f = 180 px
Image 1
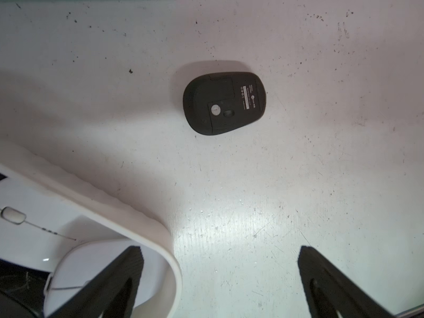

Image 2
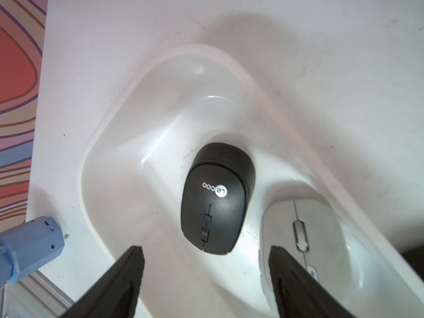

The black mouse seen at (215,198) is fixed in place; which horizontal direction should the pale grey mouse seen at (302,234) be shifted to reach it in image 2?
left

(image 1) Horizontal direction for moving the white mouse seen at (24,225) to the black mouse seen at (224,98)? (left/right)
right

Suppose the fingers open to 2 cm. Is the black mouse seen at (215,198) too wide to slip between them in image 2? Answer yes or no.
yes

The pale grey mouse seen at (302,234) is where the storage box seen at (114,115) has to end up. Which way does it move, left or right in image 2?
right

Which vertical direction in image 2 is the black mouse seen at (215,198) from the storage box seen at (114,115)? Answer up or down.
down

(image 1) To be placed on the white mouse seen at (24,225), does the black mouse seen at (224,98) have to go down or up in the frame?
down

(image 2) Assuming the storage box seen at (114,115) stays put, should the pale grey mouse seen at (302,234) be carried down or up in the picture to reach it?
up

